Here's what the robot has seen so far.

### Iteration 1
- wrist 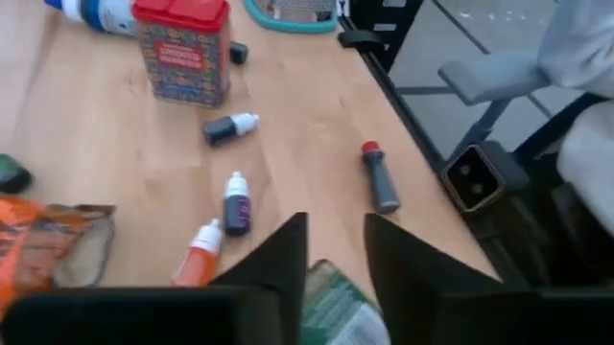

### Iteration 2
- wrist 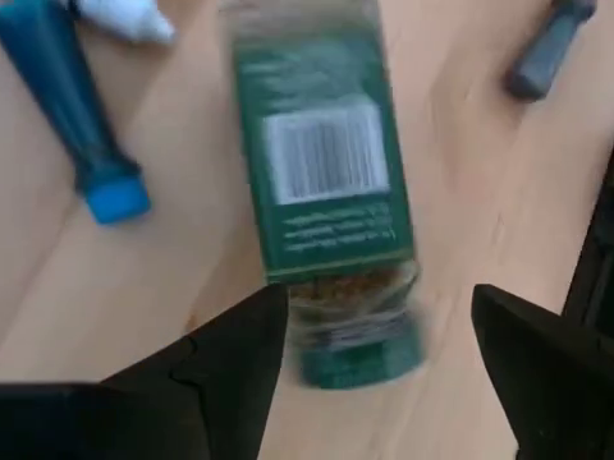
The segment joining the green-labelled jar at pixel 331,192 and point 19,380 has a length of 11 cm.
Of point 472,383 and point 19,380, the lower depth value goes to point 19,380.
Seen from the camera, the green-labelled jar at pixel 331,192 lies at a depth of 10 cm.
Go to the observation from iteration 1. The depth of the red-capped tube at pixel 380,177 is 25 cm.
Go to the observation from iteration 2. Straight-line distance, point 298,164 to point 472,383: 13 cm.
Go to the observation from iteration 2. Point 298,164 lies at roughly 10 cm from the camera.
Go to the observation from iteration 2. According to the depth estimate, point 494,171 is 18 cm from the camera.
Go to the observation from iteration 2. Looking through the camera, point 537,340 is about 7 cm away.
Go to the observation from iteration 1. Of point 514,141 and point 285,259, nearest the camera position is point 285,259.
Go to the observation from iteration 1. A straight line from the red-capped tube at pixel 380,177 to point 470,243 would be 9 cm long.
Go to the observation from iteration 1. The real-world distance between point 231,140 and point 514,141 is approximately 183 cm.
